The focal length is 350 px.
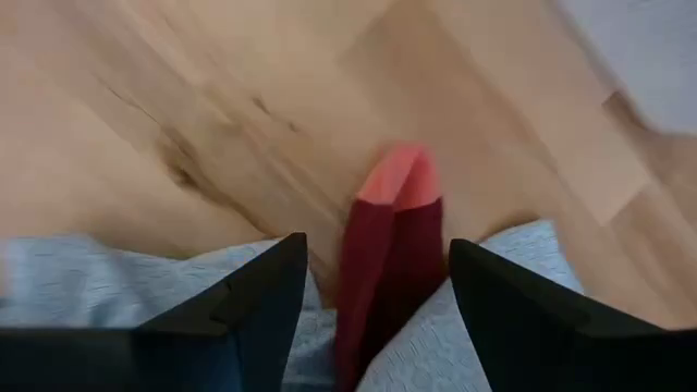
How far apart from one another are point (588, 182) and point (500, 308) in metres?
0.147

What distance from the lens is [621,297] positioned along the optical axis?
198 mm

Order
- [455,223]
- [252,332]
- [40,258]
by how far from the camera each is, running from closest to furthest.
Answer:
[252,332] < [40,258] < [455,223]

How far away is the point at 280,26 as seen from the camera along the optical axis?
15.5cm

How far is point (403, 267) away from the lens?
0.171m

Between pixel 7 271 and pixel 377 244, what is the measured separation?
0.499 ft

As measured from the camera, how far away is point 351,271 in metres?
0.167

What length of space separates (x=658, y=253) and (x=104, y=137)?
29.2 cm

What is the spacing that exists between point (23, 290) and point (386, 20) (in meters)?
0.185

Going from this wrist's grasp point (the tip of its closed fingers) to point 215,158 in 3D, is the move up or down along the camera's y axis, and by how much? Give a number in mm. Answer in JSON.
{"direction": "up", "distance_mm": 36}

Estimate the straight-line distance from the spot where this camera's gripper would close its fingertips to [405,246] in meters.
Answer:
0.064

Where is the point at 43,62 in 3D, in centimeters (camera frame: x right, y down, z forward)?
(-12.8, -5.6, 14.6)

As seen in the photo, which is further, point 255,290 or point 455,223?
point 455,223

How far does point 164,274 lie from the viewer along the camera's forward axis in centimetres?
14.6

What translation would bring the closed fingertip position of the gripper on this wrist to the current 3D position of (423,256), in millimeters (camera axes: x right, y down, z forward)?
(26, 11, 63)

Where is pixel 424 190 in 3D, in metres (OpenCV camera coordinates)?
(0.037, -0.003, 0.171)

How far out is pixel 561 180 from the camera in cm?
18.3

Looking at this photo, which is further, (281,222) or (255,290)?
(281,222)

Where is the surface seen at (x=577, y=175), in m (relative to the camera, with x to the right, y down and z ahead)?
(0.121, -0.011, 0.184)

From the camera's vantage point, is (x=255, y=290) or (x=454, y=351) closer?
(x=255, y=290)

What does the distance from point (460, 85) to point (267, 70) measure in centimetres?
9.1

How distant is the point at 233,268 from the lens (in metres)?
0.156

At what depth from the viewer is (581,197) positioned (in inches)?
7.31

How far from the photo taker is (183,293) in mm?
146

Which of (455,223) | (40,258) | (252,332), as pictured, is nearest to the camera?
(252,332)

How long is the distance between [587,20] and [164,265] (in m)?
0.223

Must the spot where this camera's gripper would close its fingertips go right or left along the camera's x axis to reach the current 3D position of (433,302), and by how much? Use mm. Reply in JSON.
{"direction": "right", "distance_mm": 30}
